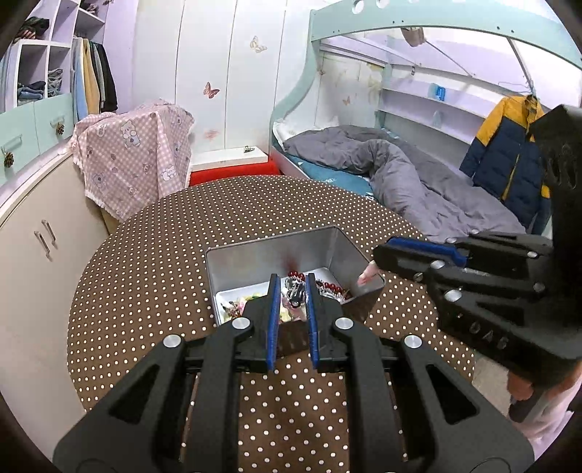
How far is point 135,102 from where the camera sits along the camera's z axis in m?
1.14

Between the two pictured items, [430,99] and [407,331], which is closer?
[407,331]

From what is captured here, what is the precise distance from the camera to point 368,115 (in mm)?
1979

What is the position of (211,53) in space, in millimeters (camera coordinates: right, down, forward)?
(-578, -1235, 1190)

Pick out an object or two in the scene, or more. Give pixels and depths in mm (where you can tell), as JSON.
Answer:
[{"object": "metal box", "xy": [269, 251], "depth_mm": 226}, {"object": "brown polka-dot table", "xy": [153, 277], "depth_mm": 239}, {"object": "small dark charm", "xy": [297, 295]}]

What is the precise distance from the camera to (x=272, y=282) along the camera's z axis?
0.11 metres

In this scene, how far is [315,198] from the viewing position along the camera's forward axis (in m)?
0.43

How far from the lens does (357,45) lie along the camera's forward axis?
4.817 ft

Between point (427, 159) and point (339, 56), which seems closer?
point (427, 159)

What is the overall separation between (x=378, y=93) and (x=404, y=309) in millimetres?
2299

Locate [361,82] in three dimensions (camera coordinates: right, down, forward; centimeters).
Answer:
(66.0, -135.1, 174.3)

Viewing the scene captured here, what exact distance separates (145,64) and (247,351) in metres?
1.81

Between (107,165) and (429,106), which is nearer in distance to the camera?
(107,165)

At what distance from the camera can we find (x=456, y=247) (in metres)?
0.12

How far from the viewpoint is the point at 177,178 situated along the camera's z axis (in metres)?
0.92

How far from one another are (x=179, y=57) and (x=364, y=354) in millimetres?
1806

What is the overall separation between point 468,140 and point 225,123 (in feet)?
6.12

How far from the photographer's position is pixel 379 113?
199.2 centimetres
